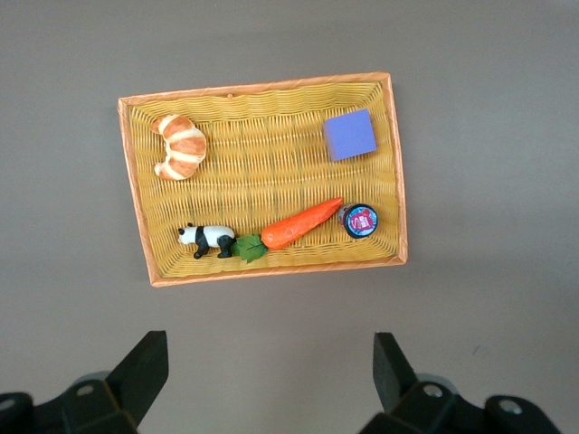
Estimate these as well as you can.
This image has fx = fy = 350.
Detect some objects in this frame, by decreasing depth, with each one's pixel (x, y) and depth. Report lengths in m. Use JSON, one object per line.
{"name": "yellow wicker basket", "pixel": [267, 161], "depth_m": 0.569}
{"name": "panda figurine", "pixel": [223, 238], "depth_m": 0.551}
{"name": "orange toy carrot", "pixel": [279, 235], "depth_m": 0.549}
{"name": "toy croissant", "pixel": [185, 146], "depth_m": 0.517}
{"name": "blue block", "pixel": [350, 135], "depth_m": 0.502}
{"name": "small round jar", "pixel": [359, 221], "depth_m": 0.496}

